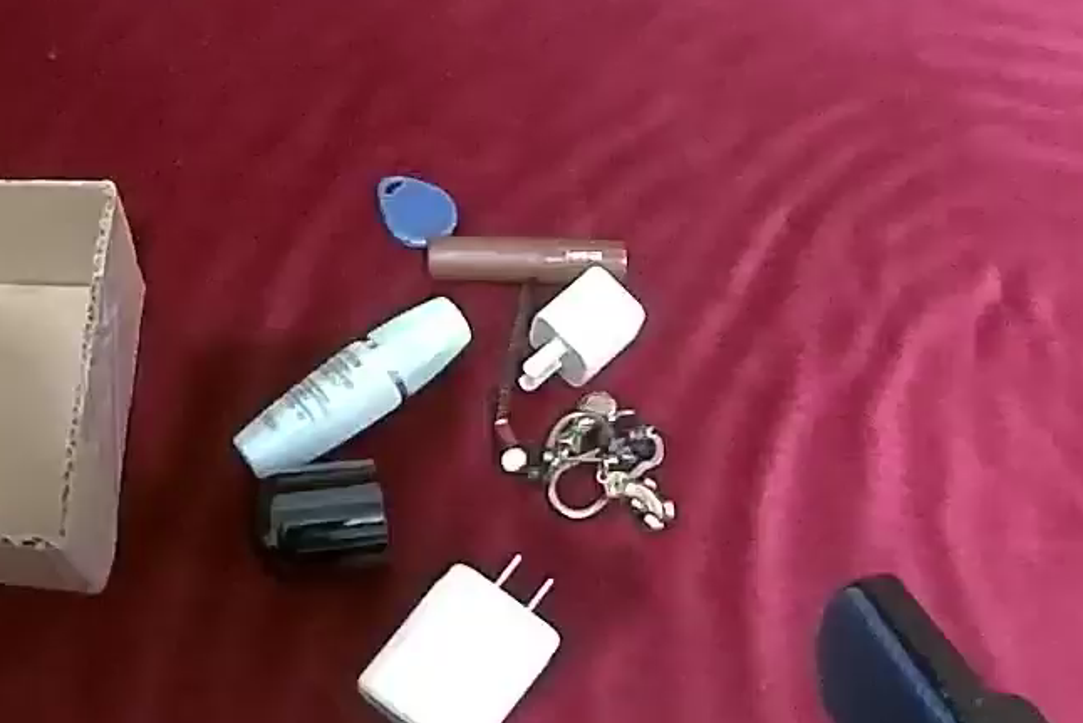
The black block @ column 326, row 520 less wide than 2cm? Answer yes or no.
No.

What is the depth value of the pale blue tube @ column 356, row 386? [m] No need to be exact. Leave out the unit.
0.34

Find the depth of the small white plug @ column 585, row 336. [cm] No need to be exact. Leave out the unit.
35

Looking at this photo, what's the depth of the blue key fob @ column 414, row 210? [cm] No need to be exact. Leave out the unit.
39

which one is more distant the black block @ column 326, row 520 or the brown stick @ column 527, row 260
brown stick

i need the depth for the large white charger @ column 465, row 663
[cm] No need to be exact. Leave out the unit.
30

